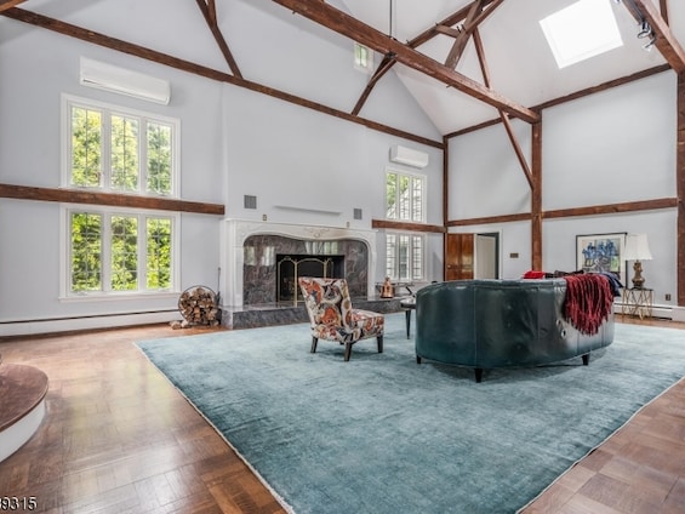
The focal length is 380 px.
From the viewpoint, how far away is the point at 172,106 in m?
6.51

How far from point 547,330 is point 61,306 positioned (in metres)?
6.23

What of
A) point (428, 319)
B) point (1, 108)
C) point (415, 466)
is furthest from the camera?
point (1, 108)

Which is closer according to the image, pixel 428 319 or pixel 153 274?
pixel 428 319

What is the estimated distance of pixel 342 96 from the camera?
8.34 m

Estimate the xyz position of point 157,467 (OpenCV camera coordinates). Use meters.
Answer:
(-0.91, 1.04, 1.94)

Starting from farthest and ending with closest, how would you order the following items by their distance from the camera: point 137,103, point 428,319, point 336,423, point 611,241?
1. point 611,241
2. point 137,103
3. point 428,319
4. point 336,423

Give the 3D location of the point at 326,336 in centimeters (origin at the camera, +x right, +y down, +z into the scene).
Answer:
(-16, 82, 400)

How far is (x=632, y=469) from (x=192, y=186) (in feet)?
21.8

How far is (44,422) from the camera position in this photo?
8.19 ft

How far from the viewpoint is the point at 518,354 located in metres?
3.18

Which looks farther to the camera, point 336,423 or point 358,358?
point 358,358

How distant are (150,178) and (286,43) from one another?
3713 mm

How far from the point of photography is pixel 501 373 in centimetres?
338

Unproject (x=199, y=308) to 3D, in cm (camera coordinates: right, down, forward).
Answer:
(-223, 81, 614)

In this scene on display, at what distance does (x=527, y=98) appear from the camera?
849cm

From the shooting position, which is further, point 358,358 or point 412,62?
point 412,62

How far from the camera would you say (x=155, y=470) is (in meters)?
1.91

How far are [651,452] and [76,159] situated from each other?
23.4 feet

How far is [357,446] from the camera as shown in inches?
82.1

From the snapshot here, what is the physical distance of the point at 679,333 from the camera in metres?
5.20

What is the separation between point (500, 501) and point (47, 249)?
6.32m

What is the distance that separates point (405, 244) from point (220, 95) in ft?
18.1
